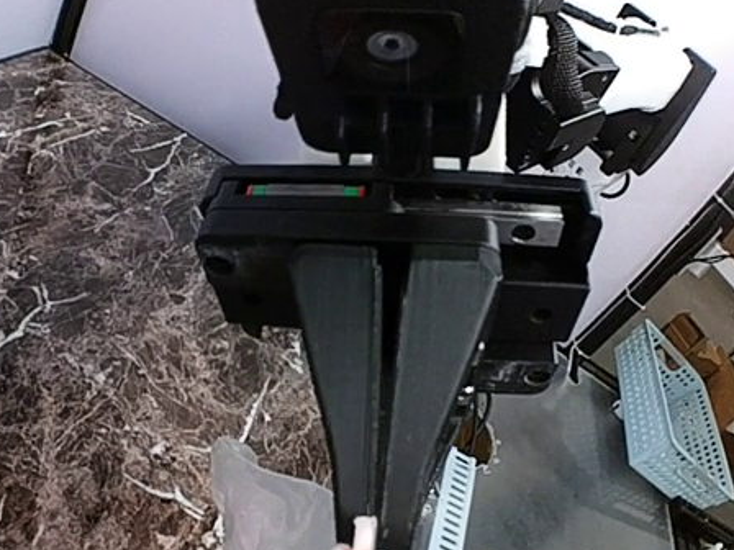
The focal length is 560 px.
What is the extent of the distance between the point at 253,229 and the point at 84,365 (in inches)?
15.09

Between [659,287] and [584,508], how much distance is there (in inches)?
13.89

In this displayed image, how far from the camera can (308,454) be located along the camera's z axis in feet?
1.64

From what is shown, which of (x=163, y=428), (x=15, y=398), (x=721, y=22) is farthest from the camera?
(x=721, y=22)

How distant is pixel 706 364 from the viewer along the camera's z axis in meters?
3.03

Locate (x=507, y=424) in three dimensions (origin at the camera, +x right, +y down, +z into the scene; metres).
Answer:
(0.177, 0.188, 0.676)

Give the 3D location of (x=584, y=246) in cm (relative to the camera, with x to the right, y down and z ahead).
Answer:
(5.8, -0.8, 14.2)

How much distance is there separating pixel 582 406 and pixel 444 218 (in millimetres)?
767

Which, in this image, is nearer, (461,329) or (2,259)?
(461,329)

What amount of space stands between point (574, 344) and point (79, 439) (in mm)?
747

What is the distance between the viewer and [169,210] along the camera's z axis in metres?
0.64

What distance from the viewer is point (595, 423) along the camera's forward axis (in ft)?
2.58

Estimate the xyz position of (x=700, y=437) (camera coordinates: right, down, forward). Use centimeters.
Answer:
(57.3, 27.7, 82.1)

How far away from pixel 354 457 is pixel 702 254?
2.611 ft

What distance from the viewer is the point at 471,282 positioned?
0.12 m

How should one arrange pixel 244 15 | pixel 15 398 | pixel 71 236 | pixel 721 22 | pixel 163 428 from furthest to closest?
pixel 244 15
pixel 721 22
pixel 71 236
pixel 163 428
pixel 15 398

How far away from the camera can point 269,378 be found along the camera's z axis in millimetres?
540

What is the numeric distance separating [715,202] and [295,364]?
0.62 m

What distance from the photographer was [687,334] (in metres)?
3.06

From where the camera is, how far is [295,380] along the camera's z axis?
55.8cm

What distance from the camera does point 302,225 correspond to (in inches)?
5.18

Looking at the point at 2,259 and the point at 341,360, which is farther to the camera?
the point at 2,259
